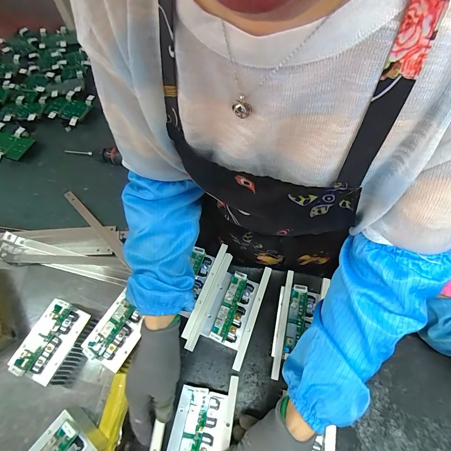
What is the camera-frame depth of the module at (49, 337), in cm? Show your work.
Edges: (81, 310), (31, 379)
Real size parallel to the image plane ≈ 14.6 cm
Apparent size = sqrt((81 - 31)^2 + (379 - 310)^2) = 85 px
Focal length ≈ 280 px
Depth = focal length * real size / apparent size = 280 * 14.6 / 85 = 48.1 cm
